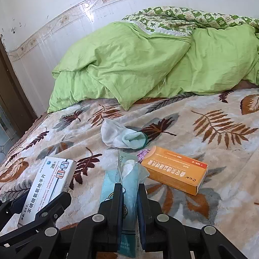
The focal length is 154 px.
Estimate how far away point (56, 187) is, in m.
0.170
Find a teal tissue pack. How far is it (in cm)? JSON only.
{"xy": [127, 194], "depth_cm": 11.4}
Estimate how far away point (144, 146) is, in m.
0.321
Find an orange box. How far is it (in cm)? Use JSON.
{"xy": [175, 170], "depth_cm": 22.0}
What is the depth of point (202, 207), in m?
0.181
